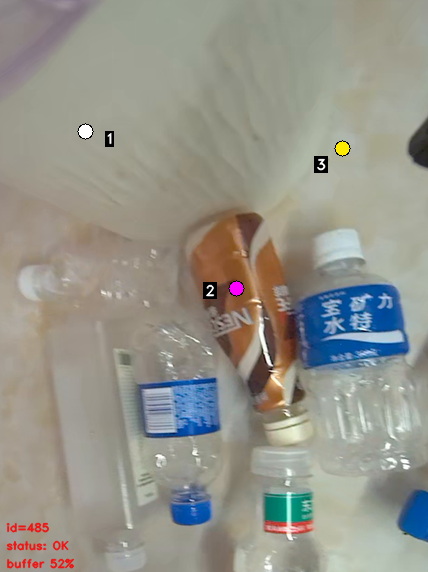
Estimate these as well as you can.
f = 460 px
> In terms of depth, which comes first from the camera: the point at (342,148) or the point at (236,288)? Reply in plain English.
The closer one is the point at (236,288).
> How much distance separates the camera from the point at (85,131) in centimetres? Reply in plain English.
22.0 centimeters from the camera.
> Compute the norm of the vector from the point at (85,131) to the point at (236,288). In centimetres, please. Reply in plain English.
It's about 14.3 centimeters.
